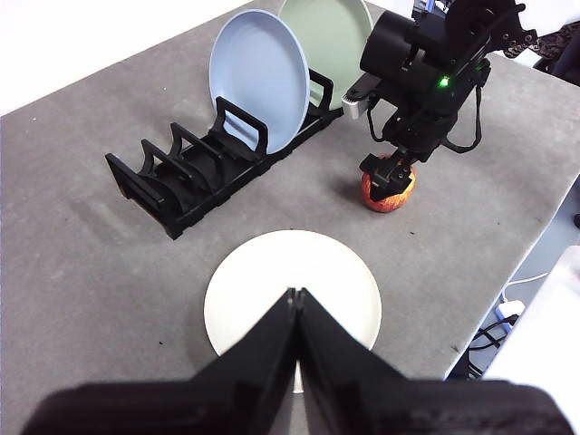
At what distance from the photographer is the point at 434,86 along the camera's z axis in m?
0.409

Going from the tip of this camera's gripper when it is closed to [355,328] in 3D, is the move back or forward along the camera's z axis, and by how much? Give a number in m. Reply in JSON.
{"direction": "forward", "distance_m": 0.343}

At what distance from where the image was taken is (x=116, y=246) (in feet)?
1.803

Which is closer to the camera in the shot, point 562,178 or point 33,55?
point 562,178

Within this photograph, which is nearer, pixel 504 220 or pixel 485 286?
pixel 485 286

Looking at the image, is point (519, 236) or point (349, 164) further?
point (349, 164)

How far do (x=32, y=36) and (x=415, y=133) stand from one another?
25.24 inches

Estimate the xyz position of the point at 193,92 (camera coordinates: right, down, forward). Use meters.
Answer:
(-0.191, -0.233, 0.765)

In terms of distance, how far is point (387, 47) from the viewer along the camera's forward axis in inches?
16.17

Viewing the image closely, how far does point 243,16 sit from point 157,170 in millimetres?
253

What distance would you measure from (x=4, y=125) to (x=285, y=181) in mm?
490

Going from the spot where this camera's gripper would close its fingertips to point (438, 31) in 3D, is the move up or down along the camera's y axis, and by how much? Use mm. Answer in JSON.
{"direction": "up", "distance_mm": 203}

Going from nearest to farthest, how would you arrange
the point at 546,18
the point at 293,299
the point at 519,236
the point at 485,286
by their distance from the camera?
1. the point at 293,299
2. the point at 546,18
3. the point at 485,286
4. the point at 519,236

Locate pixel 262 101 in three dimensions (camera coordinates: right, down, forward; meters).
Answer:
(-0.053, -0.179, 0.631)

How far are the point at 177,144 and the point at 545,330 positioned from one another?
54.5 cm

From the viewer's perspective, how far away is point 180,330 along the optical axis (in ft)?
1.573

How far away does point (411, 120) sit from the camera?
0.445 metres

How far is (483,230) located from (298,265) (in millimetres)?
265

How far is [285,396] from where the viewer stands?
3.89 inches

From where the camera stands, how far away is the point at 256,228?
22.56 inches

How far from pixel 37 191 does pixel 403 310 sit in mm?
542

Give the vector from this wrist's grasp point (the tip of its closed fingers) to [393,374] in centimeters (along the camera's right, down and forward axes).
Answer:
(1.9, 0.3, -5.4)

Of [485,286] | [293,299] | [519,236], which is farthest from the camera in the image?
[519,236]

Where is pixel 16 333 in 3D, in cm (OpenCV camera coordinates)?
(-32.1, 13.2, 47.3)

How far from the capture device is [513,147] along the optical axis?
0.683 m

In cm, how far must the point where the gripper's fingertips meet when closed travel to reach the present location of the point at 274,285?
38.4

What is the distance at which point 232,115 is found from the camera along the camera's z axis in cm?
64.8
